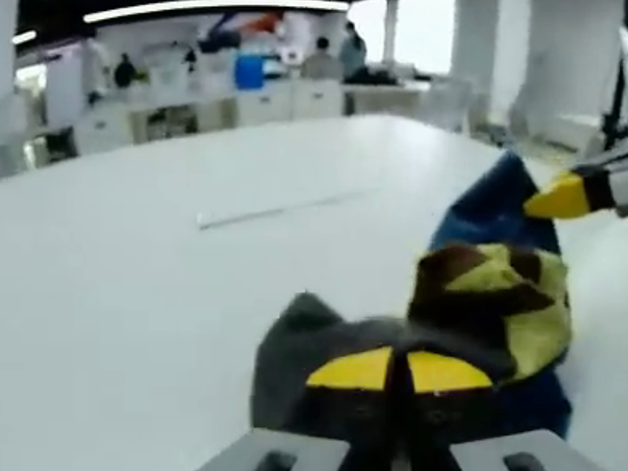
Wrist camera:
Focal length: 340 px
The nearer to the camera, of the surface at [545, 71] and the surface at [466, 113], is the surface at [466, 113].
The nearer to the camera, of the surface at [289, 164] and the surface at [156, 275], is the surface at [156, 275].
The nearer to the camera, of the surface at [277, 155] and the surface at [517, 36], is the surface at [277, 155].
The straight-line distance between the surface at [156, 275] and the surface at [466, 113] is 265 centimeters.
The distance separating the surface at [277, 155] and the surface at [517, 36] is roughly 432 centimeters.
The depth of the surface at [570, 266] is 31 centimeters.
